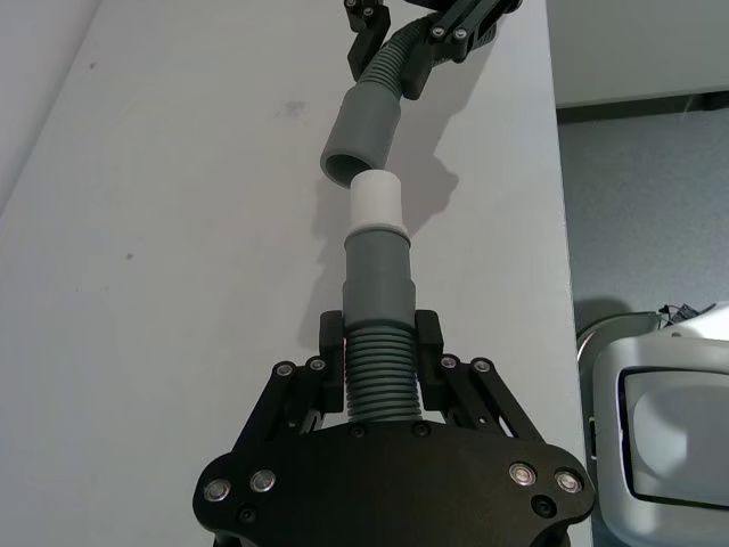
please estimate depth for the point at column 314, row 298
Looks like 28.9 centimeters.

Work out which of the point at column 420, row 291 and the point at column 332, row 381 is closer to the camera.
The point at column 332, row 381 is closest.

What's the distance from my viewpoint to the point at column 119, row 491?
That's 24.0 centimeters.

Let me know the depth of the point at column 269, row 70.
The point at column 269, row 70 sits about 42.7 centimeters away.

